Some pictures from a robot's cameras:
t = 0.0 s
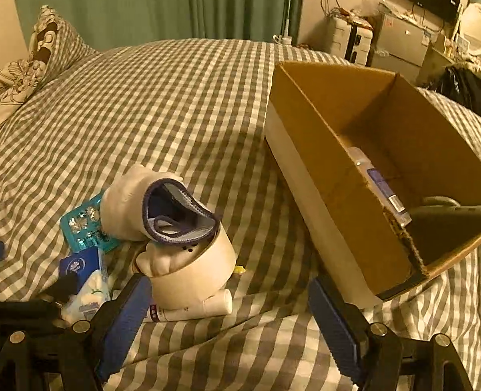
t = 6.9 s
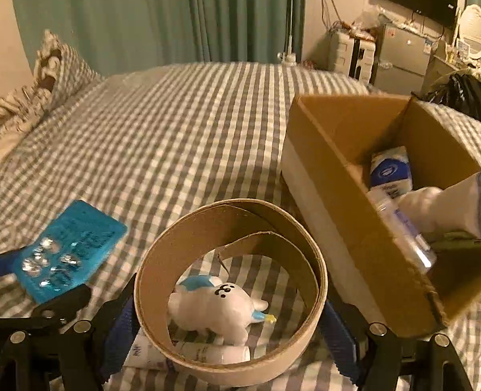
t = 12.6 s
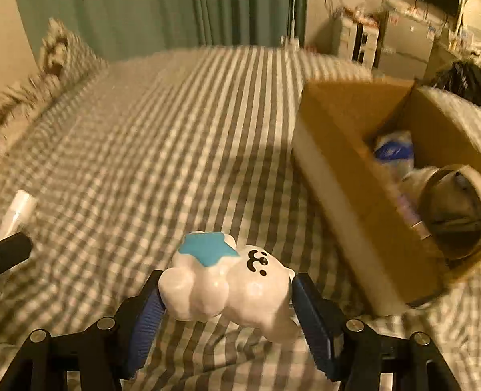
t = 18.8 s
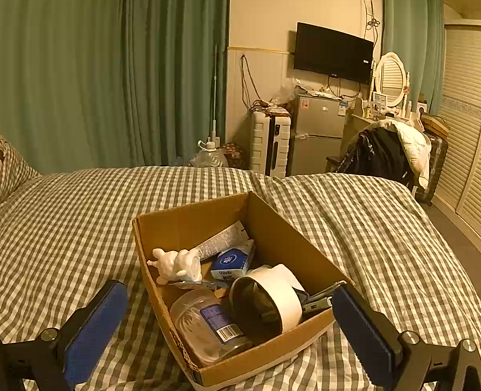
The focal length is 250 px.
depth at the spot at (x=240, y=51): 1.829 m
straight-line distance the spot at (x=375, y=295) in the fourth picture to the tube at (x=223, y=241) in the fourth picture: 0.258 m
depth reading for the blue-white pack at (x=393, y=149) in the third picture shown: 0.261 m
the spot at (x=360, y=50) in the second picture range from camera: 1.258 m
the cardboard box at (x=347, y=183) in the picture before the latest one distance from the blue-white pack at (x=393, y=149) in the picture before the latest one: 0.140 m
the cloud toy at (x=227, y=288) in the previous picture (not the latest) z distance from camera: 0.096 m
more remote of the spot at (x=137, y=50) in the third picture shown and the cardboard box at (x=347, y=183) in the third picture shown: The spot at (x=137, y=50) in the third picture shown
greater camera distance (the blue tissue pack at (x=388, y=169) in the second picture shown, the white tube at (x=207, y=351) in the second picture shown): The blue tissue pack
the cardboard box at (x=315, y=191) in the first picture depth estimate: 0.184 m
